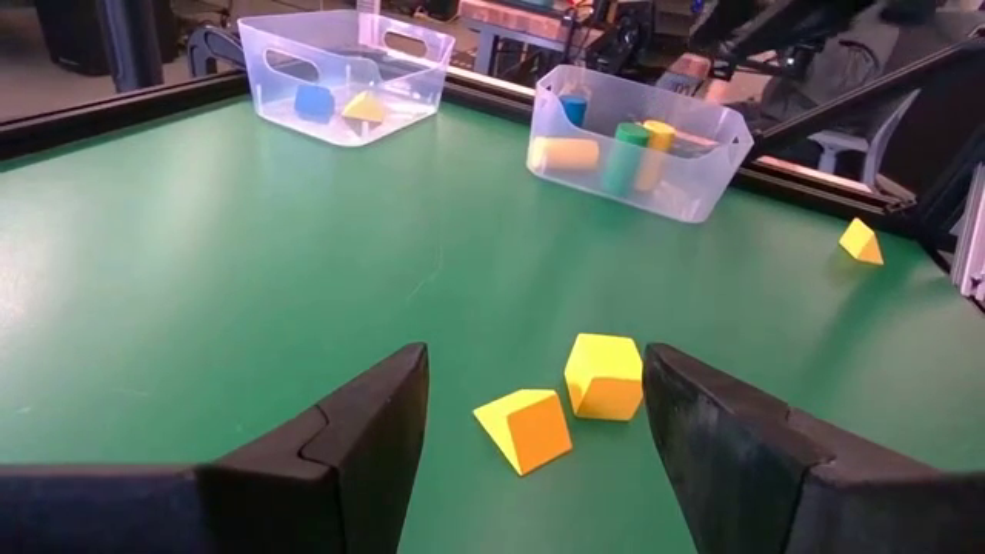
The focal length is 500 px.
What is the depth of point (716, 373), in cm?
9.0
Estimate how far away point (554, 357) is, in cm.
28.4
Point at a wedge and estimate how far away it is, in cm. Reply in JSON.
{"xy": [524, 431], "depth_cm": 21.8}
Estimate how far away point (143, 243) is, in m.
0.299
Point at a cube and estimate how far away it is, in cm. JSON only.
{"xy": [605, 377], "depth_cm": 23.3}
